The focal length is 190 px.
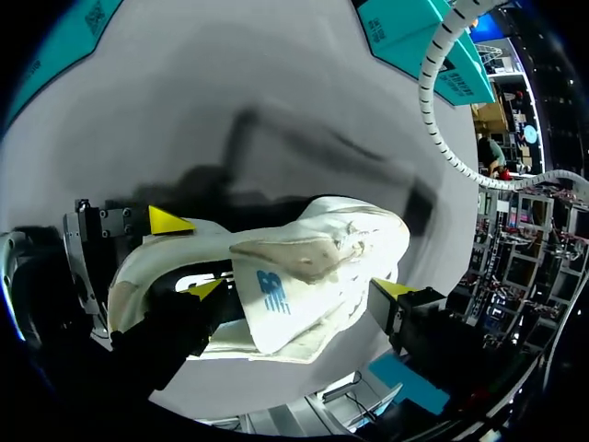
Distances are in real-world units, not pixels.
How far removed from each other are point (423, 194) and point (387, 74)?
22.2 cm

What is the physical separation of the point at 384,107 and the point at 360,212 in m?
0.182

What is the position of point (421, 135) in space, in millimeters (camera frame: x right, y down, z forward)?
(226, -140, 287)

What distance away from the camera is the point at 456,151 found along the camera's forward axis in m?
0.369

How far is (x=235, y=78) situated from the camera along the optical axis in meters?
0.154

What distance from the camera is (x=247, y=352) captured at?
103 millimetres

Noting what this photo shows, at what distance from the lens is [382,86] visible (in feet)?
0.764

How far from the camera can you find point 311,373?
25.5 cm

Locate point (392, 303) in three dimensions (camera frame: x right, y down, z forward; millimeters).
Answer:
(45, 44, 79)

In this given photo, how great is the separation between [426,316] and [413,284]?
348 millimetres

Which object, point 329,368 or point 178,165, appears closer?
point 178,165

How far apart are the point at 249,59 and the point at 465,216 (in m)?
0.669

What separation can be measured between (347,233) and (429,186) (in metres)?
0.276

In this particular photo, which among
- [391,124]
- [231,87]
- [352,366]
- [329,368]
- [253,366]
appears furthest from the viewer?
[352,366]

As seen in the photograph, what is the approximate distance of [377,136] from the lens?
23.8 cm

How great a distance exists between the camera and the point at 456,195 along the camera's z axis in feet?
1.283

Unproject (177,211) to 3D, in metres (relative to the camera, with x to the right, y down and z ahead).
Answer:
(-0.110, -0.001, 0.153)

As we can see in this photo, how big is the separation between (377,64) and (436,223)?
0.333 meters

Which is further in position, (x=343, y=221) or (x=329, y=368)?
(x=329, y=368)

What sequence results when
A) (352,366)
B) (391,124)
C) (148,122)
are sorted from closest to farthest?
(148,122)
(391,124)
(352,366)

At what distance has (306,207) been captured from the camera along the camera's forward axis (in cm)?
20.7

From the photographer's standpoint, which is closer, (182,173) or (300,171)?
(182,173)

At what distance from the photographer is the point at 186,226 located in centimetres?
12.7
